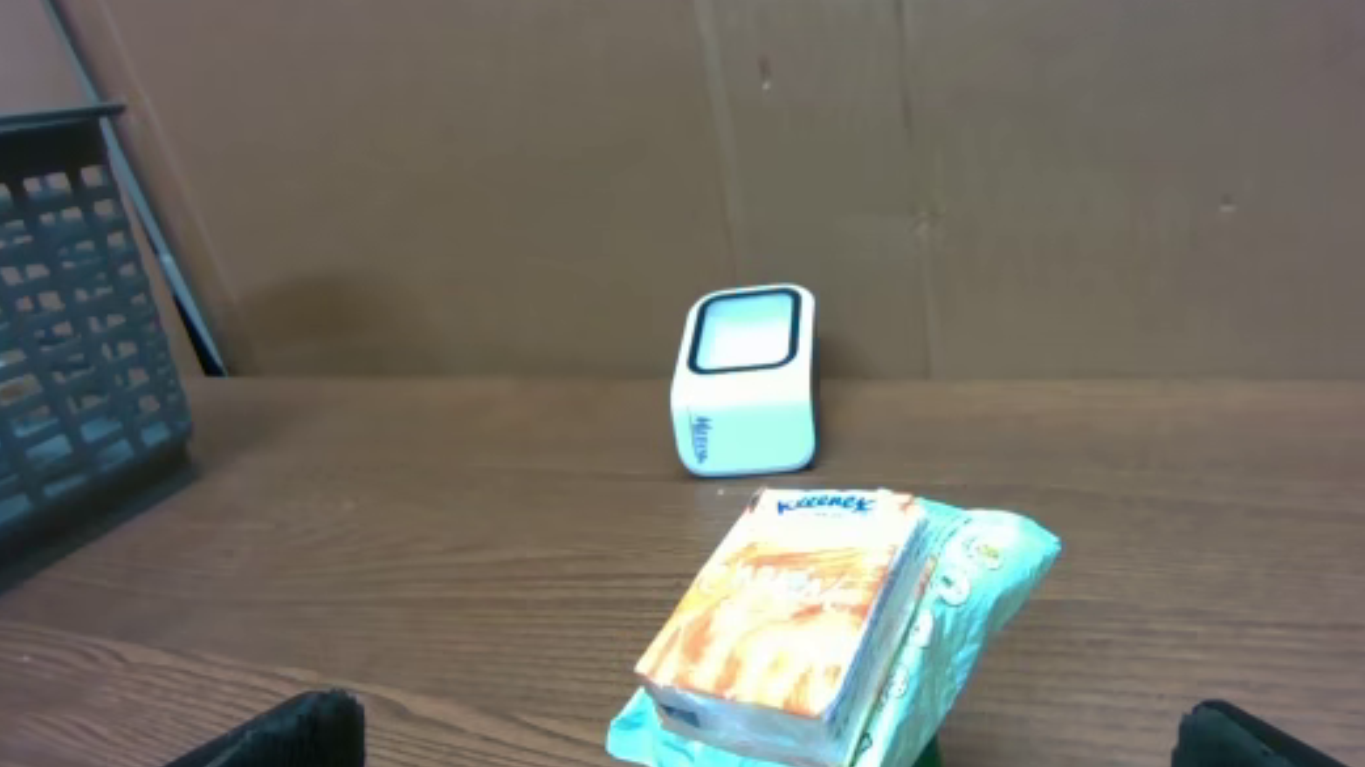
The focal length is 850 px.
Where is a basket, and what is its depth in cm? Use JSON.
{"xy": [64, 409], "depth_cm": 57.5}
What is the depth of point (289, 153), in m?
0.793
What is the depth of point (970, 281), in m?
0.606
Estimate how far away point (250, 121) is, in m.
0.793
